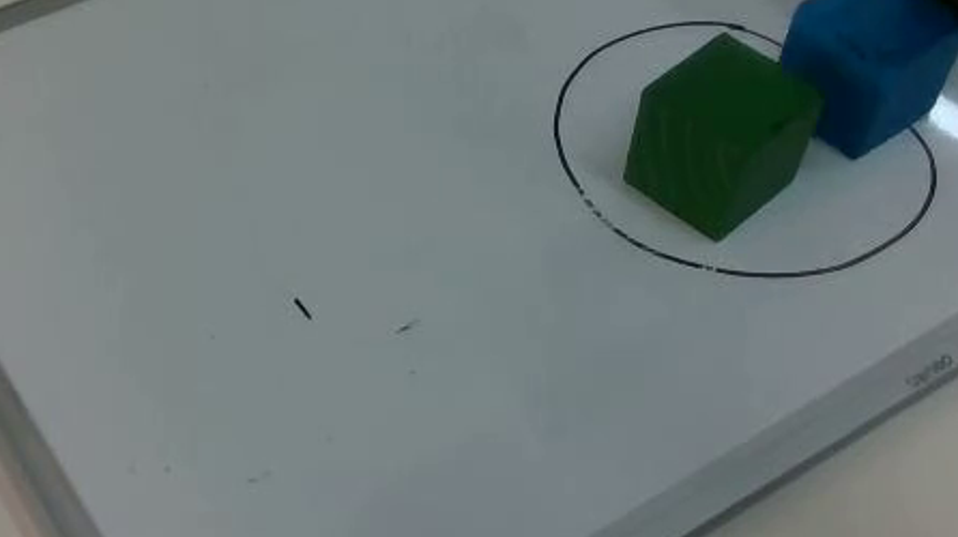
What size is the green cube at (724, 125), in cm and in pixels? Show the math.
True size ≈ 6.8 cm
Endpoints: (668, 211), (769, 59)
Size in the image = sqrt((769 - 668)^2 + (211 - 59)^2) = 182 px
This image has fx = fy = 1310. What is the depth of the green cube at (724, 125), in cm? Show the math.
Depth = focal length * true size / size in the image = 1310 * 6.8 / 182 = 48.9 cm
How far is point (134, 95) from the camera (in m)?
0.578
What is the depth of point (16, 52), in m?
0.599
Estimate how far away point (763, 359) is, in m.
0.479
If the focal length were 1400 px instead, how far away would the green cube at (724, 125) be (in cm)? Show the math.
Depth = focal length * true size / size in the image = 1400 * 6.8 / 182 = 52.3 cm
